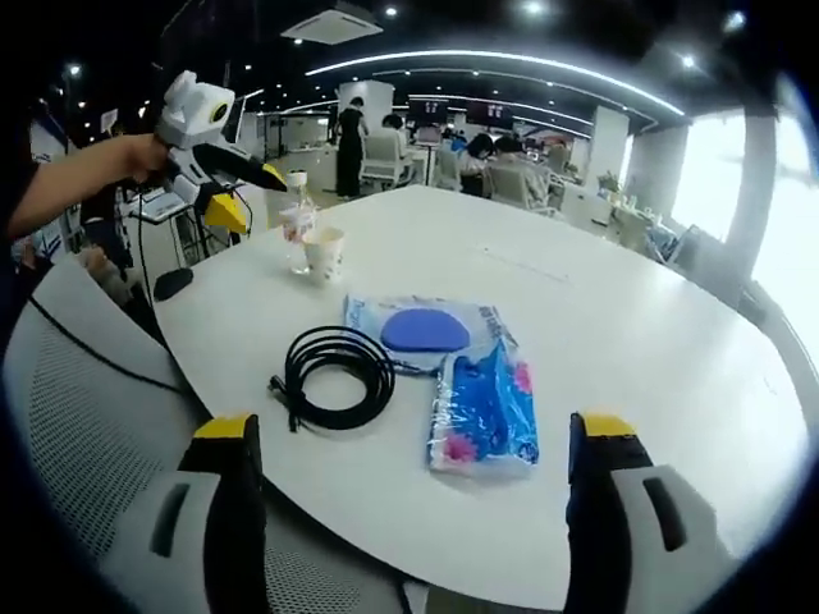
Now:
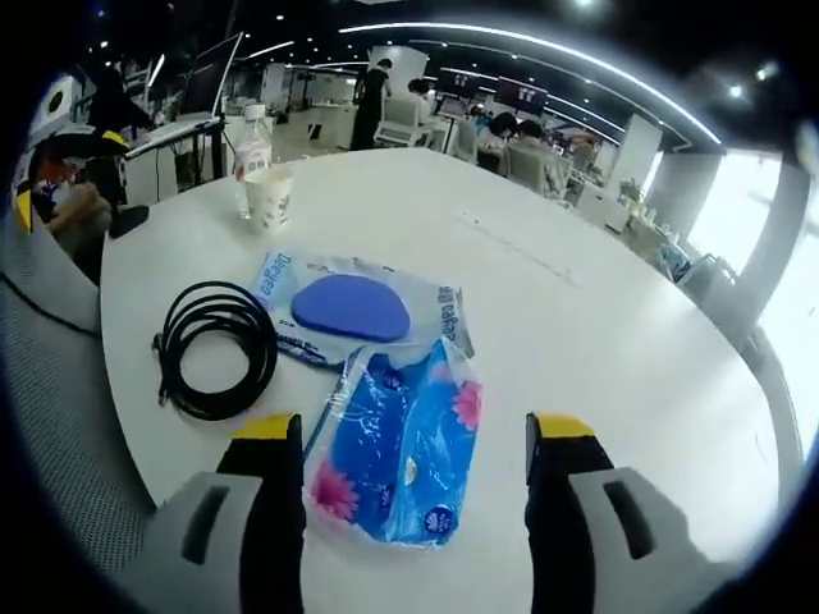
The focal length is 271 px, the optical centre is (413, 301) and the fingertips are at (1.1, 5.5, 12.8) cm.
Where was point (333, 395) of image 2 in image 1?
[438, 391]
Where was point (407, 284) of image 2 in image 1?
[456, 308]
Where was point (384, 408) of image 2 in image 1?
[475, 391]
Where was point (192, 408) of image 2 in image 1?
[325, 427]
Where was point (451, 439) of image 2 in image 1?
[520, 401]
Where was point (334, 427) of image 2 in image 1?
[447, 410]
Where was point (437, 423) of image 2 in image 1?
[509, 393]
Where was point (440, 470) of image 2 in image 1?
[520, 421]
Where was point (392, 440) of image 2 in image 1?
[487, 408]
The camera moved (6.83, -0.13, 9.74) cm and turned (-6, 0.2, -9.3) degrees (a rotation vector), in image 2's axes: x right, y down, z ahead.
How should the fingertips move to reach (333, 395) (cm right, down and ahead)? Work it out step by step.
Match in image 1: (438, 391)
Lens distortion: too large to triangulate
Depth ~ 17.6 cm
Right of the camera ~ -5.7 cm
Down from the camera ~ 6.6 cm
Offset = (right, down, depth) - fingertips = (-5.7, 6.6, 17.6) - (1.1, 5.5, 12.8) = (-6.8, 1.1, 4.8) cm
Between the fingers? no
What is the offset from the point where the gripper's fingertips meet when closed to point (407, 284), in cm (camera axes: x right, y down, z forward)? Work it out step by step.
Match in image 1: (456, 308)
Lens distortion: small
Corrected for the turn = (456, 308) rotated by (6, -0.2, 9.3) degrees = (456, 287)
Disparity in x = 456 - 407 = 49 px
Pixels from centre = 456 - 413 = 43 px
Depth = (focal length * move right - pixels from centre * move ahead) / disparity = (271 * 6.83 - 43 * 9.74) / 49 = (1850.93 - 418.82) / 49 = 1432.11 / 49 = 29.2 cm
Right of the camera = (x - centre x) * depth / focal length = (407 - 413) * 29.2 / 271 = -0.6 cm
Down from the camera = (y - centre y) * depth / focal length = (284 - 301) * 29.2 / 271 = -1.8 cm
Offset = (right, down, depth) - fingertips = (-0.6, -1.8, 29.2) - (1.1, 5.5, 12.8) = (-1.7, -7.3, 16.4) cm
Between the fingers? no
